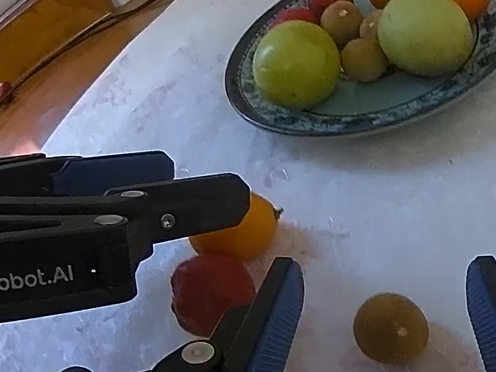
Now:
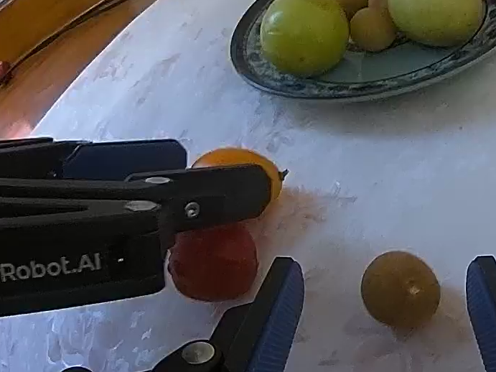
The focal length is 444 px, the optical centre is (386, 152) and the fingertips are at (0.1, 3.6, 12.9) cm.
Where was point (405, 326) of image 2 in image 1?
[395, 363]
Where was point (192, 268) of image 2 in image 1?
[192, 307]
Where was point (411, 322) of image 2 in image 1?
[401, 360]
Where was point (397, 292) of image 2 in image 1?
[387, 333]
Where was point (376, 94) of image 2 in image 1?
[367, 130]
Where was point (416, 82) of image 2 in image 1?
[407, 117]
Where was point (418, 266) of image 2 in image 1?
[407, 308]
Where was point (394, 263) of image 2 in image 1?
[384, 306]
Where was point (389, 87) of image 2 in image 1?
[380, 122]
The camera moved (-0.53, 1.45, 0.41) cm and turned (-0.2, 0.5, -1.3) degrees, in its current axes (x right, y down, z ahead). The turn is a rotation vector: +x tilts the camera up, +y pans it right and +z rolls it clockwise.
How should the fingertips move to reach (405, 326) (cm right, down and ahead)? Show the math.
In image 1: (395, 363)
Lens distortion: too large to triangulate
Depth by eye ≈ 12.4 cm
Right of the camera ≈ 0.5 cm
Down from the camera ≈ 5.2 cm
Offset = (right, down, depth) - fingertips = (0.5, 5.2, 12.4) - (0.1, 3.6, 12.9) = (0.4, 1.6, -0.5) cm
If I closed now, would that point be between the fingertips? maybe
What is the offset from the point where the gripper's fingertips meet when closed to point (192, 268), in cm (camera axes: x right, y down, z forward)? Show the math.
In image 1: (192, 307)
Lens distortion: too large to triangulate
Depth by eye ≈ 13.5 cm
Right of the camera ≈ -6.5 cm
Down from the camera ≈ 3.9 cm
Offset = (right, down, depth) - fingertips = (-6.5, 3.9, 13.5) - (0.1, 3.6, 12.9) = (-6.6, 0.3, 0.6) cm
If I closed now, would that point be between the fingertips? no
